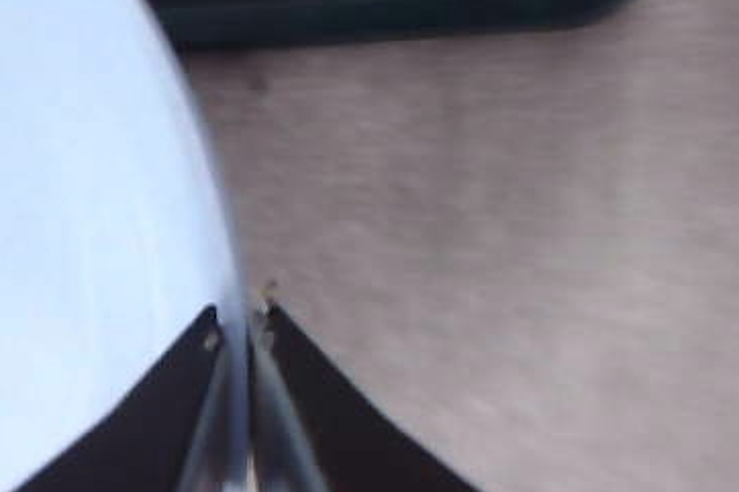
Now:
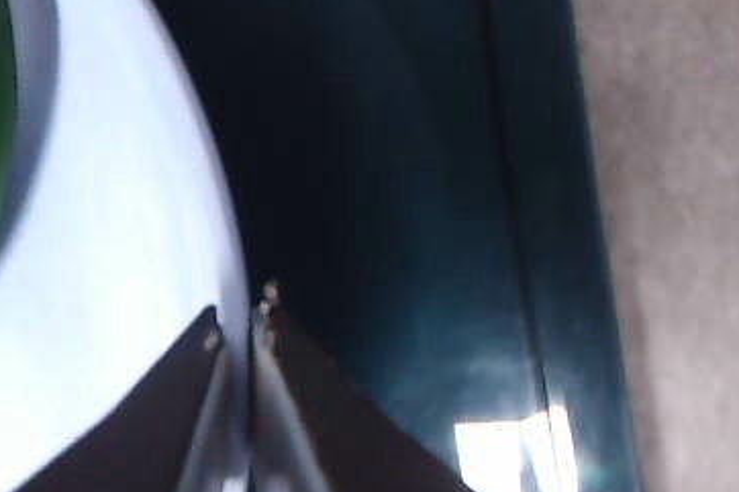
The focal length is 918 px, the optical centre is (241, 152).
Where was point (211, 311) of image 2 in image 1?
on the gripper
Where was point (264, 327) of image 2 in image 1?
on the gripper
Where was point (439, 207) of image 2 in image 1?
out of view
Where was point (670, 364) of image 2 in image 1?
out of view
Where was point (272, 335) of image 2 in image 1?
on the gripper
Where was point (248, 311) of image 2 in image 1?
on the gripper
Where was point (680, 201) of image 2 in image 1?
out of view
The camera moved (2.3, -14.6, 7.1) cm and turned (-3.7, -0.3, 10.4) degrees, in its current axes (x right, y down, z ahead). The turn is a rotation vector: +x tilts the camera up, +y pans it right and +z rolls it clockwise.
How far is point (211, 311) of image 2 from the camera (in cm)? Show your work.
In image 1: it moves with the camera, so can't triangulate
Depth ~ 12.5 cm
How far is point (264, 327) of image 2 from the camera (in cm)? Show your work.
In image 1: it moves with the camera, so can't triangulate
Depth ~ 12.0 cm
